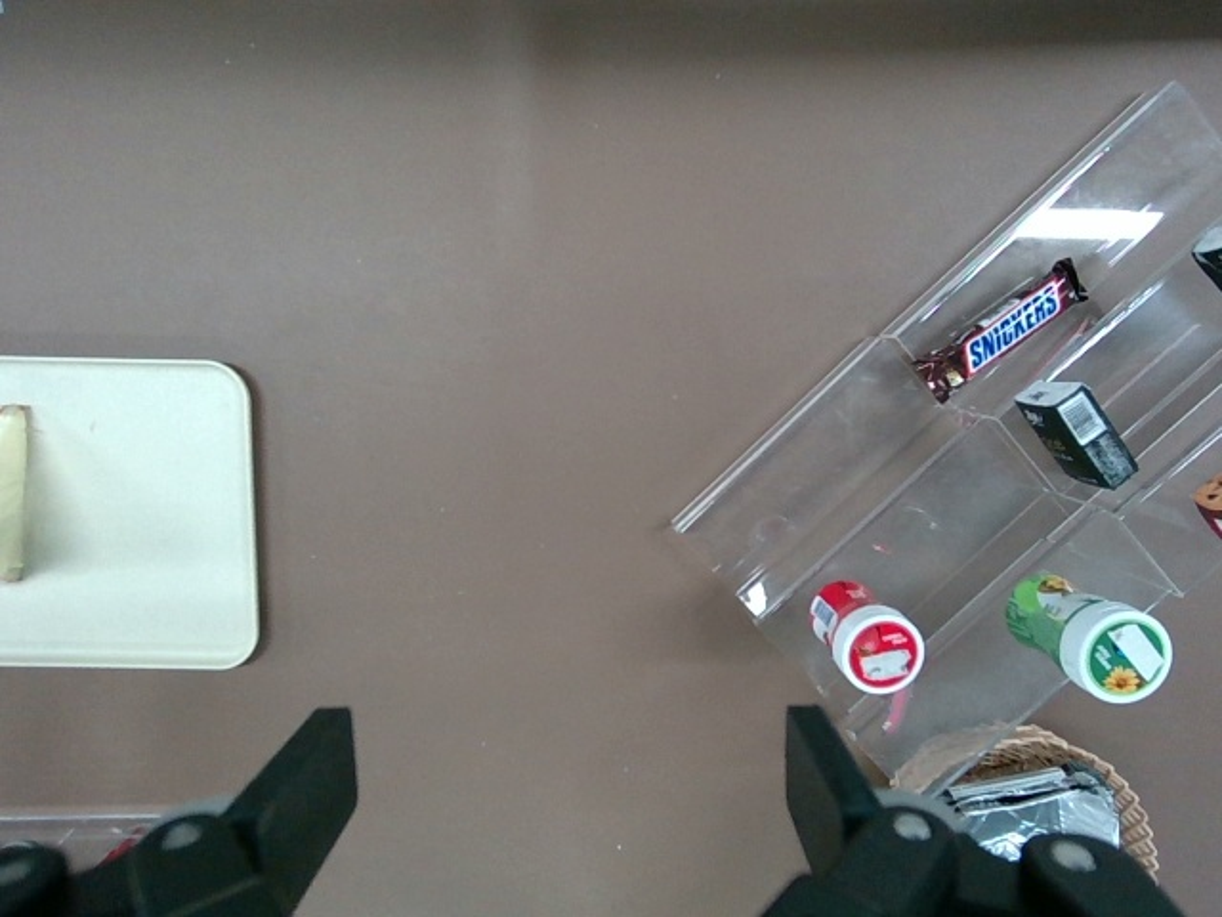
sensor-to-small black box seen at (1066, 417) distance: 48 cm.
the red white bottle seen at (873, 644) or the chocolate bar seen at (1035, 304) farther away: The chocolate bar.
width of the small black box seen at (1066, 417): 4 cm.
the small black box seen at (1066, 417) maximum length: 8 cm.
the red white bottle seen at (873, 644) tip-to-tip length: 8 cm.
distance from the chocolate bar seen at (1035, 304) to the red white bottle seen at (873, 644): 29 cm.
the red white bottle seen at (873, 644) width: 5 cm.
